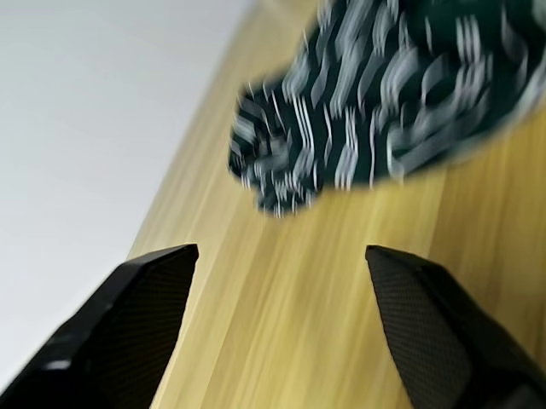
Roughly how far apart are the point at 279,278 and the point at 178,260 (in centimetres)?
12.4

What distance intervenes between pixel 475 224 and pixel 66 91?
73.1 centimetres

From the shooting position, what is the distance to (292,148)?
0.223 meters

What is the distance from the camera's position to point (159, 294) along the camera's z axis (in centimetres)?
7.2

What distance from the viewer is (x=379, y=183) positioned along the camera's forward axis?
16.3cm

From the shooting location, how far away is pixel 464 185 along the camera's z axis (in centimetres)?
12.6

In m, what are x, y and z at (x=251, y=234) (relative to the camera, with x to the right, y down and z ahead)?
(-0.024, 0.013, 0.250)

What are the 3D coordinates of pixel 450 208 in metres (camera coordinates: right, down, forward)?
(0.085, -0.006, 0.127)

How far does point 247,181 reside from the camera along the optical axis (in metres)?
0.254

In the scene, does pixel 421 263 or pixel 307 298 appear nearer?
pixel 421 263

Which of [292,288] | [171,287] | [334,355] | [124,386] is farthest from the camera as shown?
[292,288]

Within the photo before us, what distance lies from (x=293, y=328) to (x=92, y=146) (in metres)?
0.624

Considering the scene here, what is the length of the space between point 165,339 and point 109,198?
62.8 cm

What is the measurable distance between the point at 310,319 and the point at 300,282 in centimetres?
2.7

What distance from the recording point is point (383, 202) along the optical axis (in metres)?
0.156

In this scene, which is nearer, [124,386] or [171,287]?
[124,386]

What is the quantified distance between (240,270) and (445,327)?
200 millimetres

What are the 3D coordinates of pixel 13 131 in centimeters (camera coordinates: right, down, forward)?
(-50.4, -17.2, 48.7)

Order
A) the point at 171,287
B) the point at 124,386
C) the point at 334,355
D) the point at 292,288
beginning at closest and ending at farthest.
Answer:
the point at 124,386, the point at 171,287, the point at 334,355, the point at 292,288

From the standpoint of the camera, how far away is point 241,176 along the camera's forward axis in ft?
0.844

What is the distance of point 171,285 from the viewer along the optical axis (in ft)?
0.257

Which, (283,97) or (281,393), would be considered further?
(283,97)

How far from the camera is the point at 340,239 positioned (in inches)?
6.69
